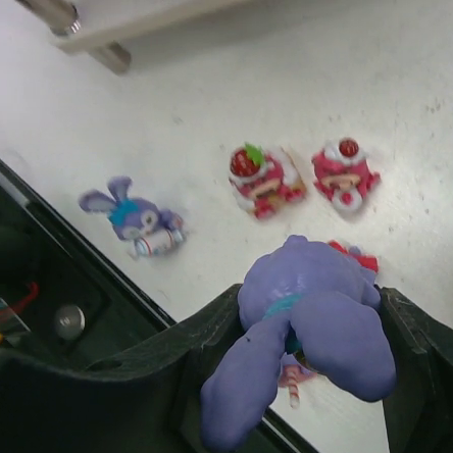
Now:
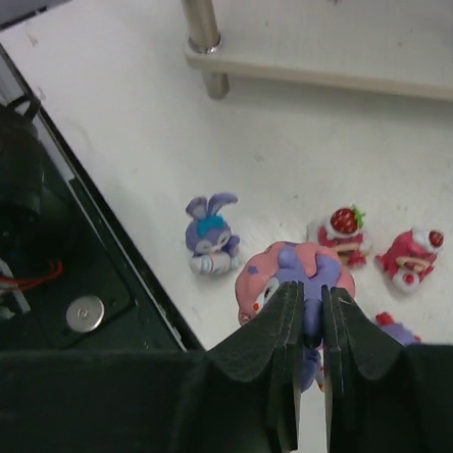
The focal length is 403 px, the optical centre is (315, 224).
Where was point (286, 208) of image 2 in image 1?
[215, 162]
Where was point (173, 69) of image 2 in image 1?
[76, 59]
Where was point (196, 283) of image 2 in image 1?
[154, 265]
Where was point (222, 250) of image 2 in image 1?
[158, 228]
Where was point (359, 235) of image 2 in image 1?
[273, 170]
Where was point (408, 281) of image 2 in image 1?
[346, 200]
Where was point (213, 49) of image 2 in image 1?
[77, 25]
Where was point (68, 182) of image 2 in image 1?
[25, 206]
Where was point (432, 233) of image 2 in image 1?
[341, 143]
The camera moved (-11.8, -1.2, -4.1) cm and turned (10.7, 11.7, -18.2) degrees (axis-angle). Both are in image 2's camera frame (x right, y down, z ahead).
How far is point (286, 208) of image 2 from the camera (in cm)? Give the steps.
Match in image 1: (215, 162)
Lens distortion: small
Corrected for the turn = (215, 162) rotated by (-10.7, -11.7, 18.2) degrees = (140, 192)
Parallax in x = 140 - 286 = -146 px
Pixels from centre = 140 - 315 = -175 px
Depth = (focal length * move right - pixels from centre * move ahead) / parallax = (403 * (-11.8) - (-175) * (-4.1)) / (-146) = (-4755.4 - 717.5) / (-146) = -5472.9 / (-146) = 37.5 cm
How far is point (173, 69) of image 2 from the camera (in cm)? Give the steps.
Match in image 1: (76, 59)
Lens distortion: small
Corrected for the turn = (76, 59) rotated by (-10.7, -11.7, 18.2) degrees = (35, 43)
Parallax in x = 35 - 173 = -138 px
Pixels from centre = 35 - 315 = -280 px
Depth = (focal length * move right - pixels from centre * move ahead) / parallax = (403 * (-11.8) - (-280) * (-4.1)) / (-138) = (-4755.4 - 1148) / (-138) = -5903.4 / (-138) = 42.8 cm
